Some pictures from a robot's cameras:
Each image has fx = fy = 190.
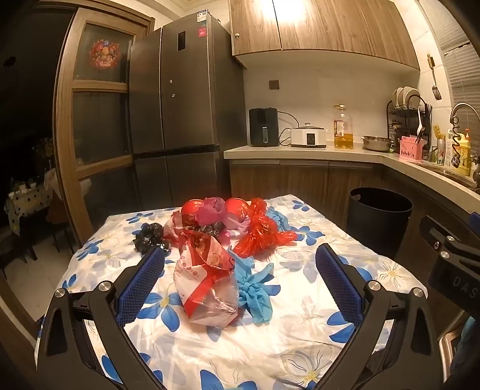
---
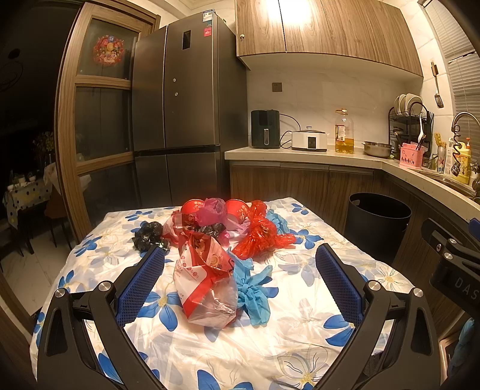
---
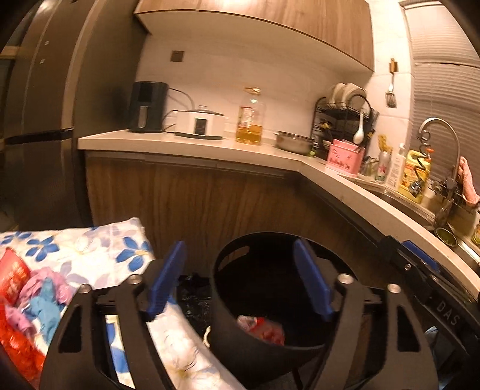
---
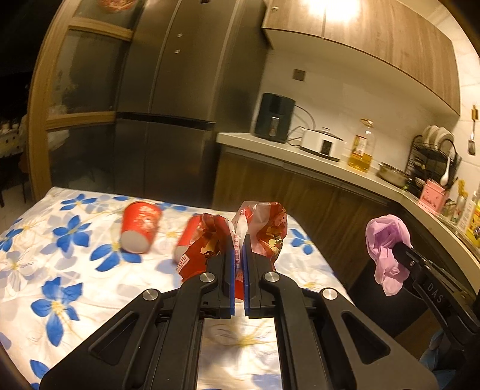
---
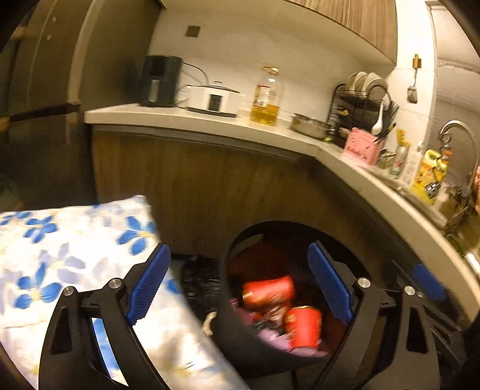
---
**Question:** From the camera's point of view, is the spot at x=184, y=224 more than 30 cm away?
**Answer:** Yes.

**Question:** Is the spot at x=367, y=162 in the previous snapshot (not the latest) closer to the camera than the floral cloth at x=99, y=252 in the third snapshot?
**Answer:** No.

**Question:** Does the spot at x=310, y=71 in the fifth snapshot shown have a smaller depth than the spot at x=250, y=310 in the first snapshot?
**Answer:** No.

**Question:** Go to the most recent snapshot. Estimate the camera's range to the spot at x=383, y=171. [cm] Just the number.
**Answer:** 70.3

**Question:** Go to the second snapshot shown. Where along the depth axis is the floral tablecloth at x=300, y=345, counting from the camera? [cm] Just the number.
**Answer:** 18.0

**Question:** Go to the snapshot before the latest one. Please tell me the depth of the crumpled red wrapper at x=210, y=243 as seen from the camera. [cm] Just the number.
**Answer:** 13.1

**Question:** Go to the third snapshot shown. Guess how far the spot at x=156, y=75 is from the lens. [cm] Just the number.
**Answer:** 96.7

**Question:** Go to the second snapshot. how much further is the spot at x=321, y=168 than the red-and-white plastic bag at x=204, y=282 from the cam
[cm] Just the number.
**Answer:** 76.5

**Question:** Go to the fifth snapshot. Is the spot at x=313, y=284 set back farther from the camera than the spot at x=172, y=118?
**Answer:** No.

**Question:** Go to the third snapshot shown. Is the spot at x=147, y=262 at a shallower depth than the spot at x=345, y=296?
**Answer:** No.

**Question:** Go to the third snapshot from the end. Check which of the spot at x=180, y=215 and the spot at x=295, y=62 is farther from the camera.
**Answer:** spot at x=295, y=62

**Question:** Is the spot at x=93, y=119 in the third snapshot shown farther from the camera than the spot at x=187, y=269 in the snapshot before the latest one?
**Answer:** Yes.

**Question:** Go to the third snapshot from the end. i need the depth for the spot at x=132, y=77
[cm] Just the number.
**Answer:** 88.5

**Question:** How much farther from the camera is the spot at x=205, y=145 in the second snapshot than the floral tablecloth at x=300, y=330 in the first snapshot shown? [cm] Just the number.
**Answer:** 82.4

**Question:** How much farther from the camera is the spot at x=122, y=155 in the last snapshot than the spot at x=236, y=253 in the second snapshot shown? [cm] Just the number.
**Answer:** 29.5

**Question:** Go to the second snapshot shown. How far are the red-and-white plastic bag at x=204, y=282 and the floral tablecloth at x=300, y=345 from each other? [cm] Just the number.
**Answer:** 16.3

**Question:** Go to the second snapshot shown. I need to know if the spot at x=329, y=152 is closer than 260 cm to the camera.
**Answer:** Yes.

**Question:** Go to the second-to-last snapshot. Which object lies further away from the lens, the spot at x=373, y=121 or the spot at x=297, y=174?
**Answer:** spot at x=373, y=121

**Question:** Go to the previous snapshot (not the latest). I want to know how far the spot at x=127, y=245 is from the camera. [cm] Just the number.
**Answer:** 25.4

